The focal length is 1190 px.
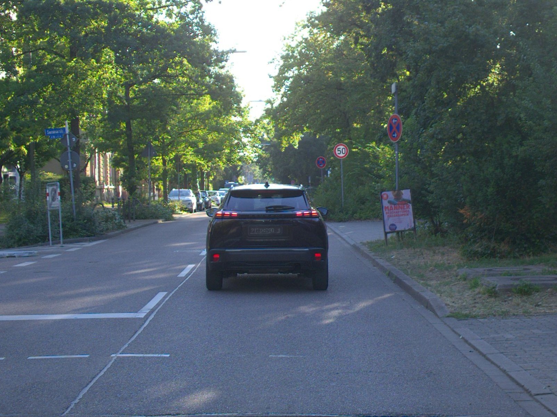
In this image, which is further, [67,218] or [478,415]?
[67,218]

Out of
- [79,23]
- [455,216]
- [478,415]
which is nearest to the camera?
[478,415]

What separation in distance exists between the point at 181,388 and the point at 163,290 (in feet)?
28.6

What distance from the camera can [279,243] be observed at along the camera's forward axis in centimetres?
1629

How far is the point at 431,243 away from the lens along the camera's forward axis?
23.6m

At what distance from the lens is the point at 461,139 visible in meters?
21.1

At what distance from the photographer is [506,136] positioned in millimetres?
20480

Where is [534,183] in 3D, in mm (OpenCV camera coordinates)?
(4266, -418, 19836)

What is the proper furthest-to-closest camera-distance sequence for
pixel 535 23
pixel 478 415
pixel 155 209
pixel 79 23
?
pixel 155 209, pixel 79 23, pixel 535 23, pixel 478 415

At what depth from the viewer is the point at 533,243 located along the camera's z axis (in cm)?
1976

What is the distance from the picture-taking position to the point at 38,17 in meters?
36.0

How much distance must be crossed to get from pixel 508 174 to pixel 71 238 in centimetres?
1563

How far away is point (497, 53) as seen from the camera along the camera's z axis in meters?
21.3

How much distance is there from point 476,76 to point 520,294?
247 inches

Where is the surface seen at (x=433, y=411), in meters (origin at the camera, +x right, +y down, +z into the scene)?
(1.07, 1.40, 8.27)

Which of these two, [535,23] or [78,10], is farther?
[78,10]

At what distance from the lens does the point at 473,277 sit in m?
17.0

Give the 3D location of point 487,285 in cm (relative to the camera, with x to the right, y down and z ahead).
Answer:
(276, 102, 1573)

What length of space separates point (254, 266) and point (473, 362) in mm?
6089

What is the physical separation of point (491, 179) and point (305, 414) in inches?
480

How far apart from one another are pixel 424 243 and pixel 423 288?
870 cm

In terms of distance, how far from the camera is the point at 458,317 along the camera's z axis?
13.7m

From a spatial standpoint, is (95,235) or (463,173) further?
(95,235)
